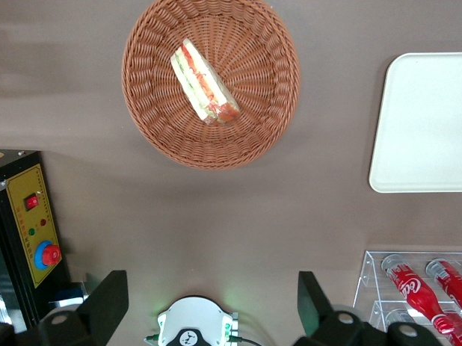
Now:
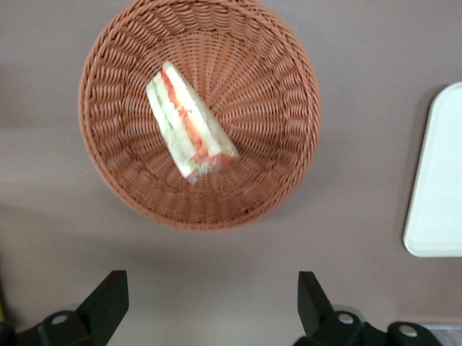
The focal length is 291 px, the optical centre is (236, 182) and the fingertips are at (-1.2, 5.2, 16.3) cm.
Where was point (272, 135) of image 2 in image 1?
[265, 95]
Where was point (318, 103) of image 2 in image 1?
[298, 69]
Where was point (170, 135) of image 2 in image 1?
[191, 92]
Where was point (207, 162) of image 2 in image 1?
[218, 111]
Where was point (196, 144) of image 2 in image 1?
[210, 97]
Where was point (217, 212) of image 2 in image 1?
[224, 155]
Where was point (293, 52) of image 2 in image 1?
[278, 31]
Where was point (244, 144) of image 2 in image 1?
[243, 102]
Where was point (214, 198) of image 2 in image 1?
[221, 145]
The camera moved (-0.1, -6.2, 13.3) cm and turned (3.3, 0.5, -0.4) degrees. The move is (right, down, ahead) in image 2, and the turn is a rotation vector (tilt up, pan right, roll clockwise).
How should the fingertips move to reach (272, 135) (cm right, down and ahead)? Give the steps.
Match in image 1: (265, 95)
Lens distortion: small
Without the rotation = (265, 95) rotated by (-3.3, -0.5, 0.4) degrees = (263, 113)
Disparity in y = 113 - 135 = -22 px
Pixels from centre = 113 - 182 = -69 px
Depth = (focal length * move down - pixels from centre * move ahead) / disparity = (291 * (-6.2) - (-69) * 13.3) / (-22) = (-1804.2 - (-917.7)) / (-22) = -886.5 / (-22) = 40.3 cm
Right of the camera = (x - centre x) * depth / focal length = (272 - 236) * 40.3 / 291 = 5.0 cm
Down from the camera = (y - centre y) * depth / focal length = (135 - 182) * 40.3 / 291 = -6.5 cm
Offset = (right, down, depth) - fingertips = (5.0, -6.5, 40.3) - (-1.2, 5.2, 16.3) = (6.2, -11.7, 24.0) cm
Between the fingers? no
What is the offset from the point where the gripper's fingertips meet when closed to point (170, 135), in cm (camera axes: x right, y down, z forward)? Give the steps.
Match in image 1: (191, 92)
Lens distortion: small, but there's too little parallax to triangulate reliably
Depth ≈ 30.9 cm
Right of the camera = (x - centre x) * depth / focal length = (170 - 236) * 30.9 / 291 = -7.0 cm
Down from the camera = (y - centre y) * depth / focal length = (135 - 182) * 30.9 / 291 = -5.0 cm
Offset = (right, down, depth) - fingertips = (-7.0, -5.0, 30.9) - (-1.2, 5.2, 16.3) = (-5.8, -10.2, 14.6) cm
Between the fingers? no
